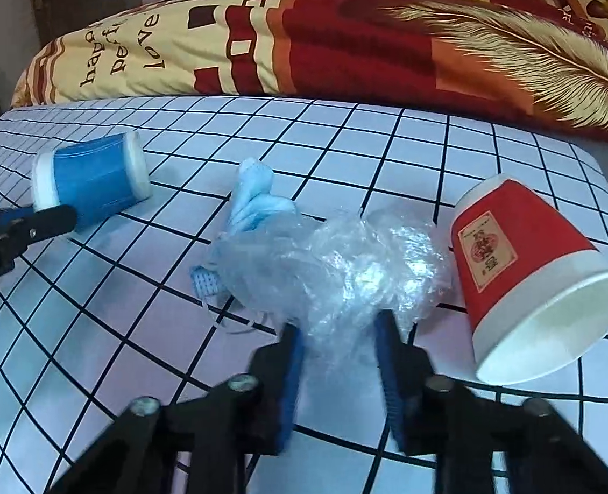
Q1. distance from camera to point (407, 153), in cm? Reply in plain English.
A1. The depth of point (407, 153) is 24.1cm.

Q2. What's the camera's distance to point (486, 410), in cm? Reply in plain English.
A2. The distance between the lens and point (486, 410) is 6.5cm.

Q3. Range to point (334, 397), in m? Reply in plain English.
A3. Seen from the camera, point (334, 397) lies at a depth of 0.128m.

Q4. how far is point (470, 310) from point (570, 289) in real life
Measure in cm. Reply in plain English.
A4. The actual distance between point (570, 289) and point (470, 310) is close to 4.2cm.

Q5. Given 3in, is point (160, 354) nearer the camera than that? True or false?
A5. false

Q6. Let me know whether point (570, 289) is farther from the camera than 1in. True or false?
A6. true

